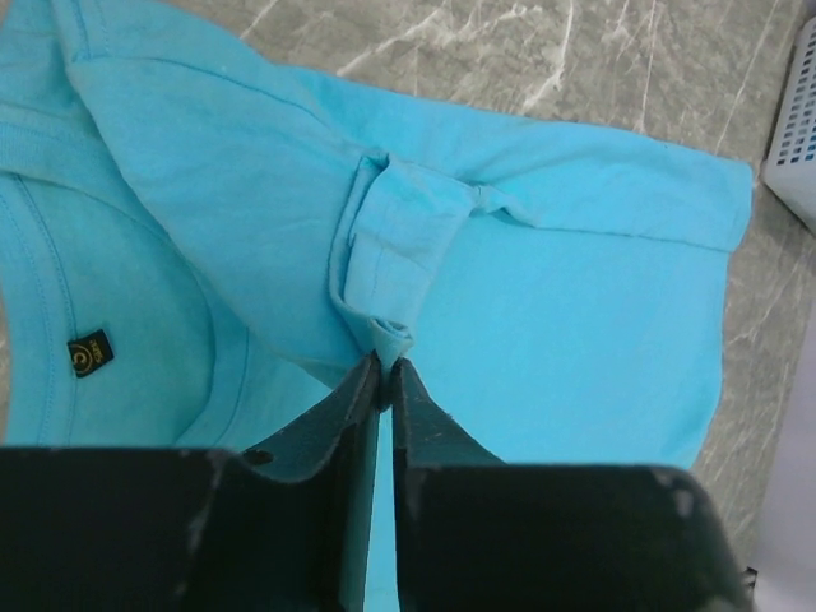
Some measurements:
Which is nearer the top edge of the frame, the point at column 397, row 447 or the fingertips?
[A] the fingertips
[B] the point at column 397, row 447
A
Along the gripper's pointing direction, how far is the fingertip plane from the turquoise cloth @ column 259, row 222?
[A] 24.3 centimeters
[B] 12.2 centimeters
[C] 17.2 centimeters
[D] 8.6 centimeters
D
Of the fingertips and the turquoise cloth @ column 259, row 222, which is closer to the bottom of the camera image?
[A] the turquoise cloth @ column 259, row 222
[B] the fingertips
B
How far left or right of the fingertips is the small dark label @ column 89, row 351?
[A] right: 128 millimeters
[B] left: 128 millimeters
B
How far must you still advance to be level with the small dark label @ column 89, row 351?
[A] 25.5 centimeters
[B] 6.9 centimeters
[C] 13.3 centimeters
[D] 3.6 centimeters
D
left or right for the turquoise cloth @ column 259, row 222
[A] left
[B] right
A
